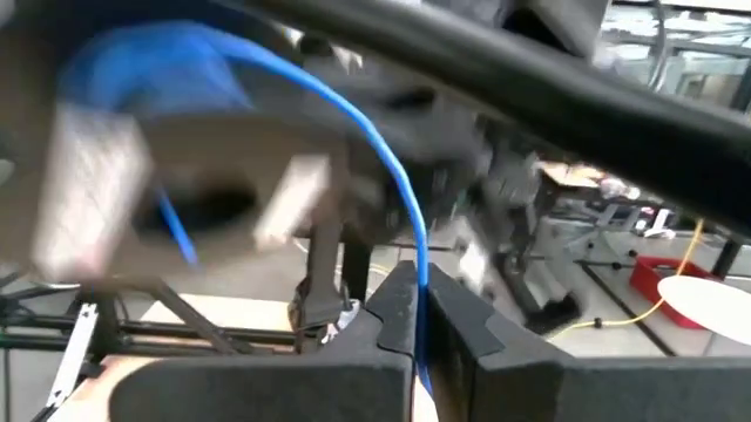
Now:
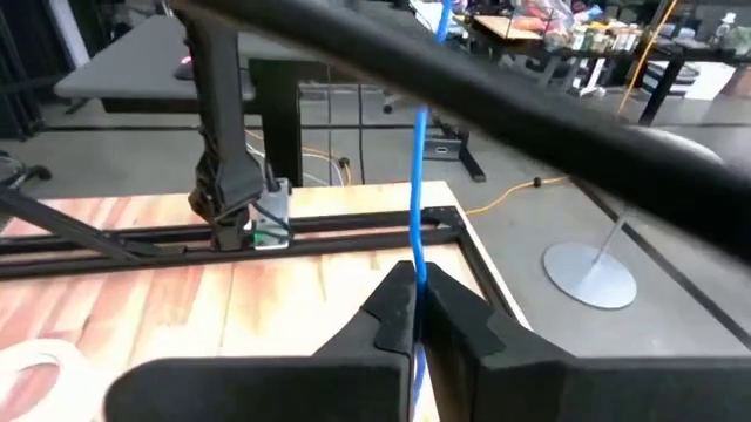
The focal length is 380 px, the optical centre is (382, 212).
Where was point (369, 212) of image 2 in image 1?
hidden
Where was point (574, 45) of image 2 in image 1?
[630, 194]
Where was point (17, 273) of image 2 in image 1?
[152, 352]
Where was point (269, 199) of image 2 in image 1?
[343, 317]
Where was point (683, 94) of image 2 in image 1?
out of view
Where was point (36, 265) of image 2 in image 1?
[166, 347]
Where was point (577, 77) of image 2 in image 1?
[641, 219]
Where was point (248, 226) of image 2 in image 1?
[325, 340]
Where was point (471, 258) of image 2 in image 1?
hidden
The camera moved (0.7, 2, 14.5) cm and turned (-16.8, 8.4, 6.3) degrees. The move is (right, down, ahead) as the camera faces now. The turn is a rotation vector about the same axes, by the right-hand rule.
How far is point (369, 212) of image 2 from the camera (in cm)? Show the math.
In image 1: hidden, so can't triangulate
Depth by eye: about 66.2 cm
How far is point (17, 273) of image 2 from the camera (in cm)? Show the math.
In image 1: (152, 352)
Lens distortion: small
Corrected for the turn = (152, 352) rotated by (16.8, -8.4, -6.3) degrees = (101, 270)
Parallax in x = 101 - 17 = 84 px
Pixels from centre = 101 - 382 = -281 px
Depth = (focal length * move right - pixels from centre * move ahead) / parallax = (380 * 0.7 - (-281) * 14.5) / 84 = (266 - (-4074.5)) / 84 = 4340.5 / 84 = 51.7 cm
